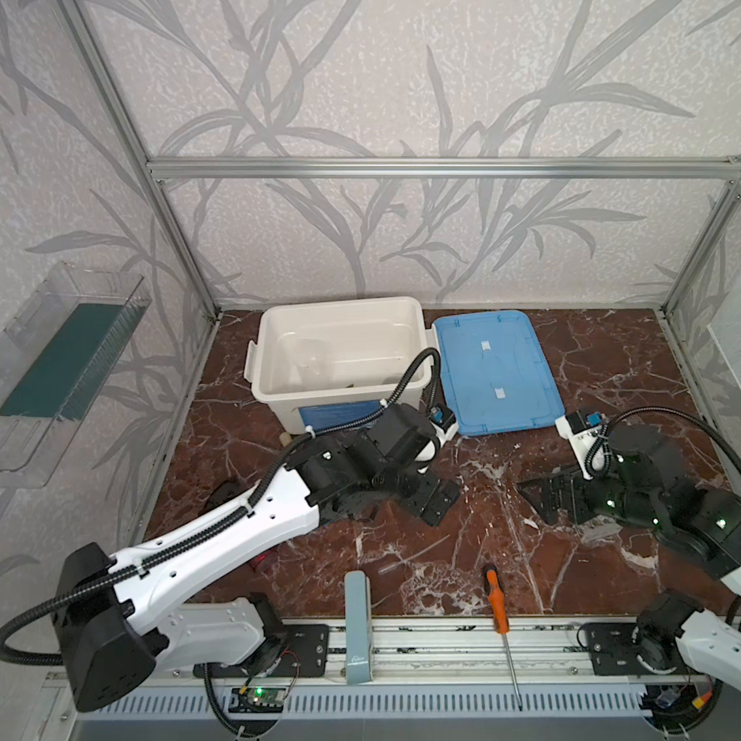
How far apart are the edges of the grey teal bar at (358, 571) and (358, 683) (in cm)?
15.0
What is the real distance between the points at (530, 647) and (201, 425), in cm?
75.5
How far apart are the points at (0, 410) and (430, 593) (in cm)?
68.8
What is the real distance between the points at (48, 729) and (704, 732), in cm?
94.5
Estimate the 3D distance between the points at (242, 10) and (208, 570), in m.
0.83
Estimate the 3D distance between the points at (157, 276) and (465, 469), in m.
0.78
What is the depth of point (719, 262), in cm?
109.7
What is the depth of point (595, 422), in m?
0.65
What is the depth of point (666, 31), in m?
0.81
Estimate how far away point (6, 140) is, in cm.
66.8
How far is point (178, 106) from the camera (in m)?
0.89
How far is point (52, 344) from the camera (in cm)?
72.8
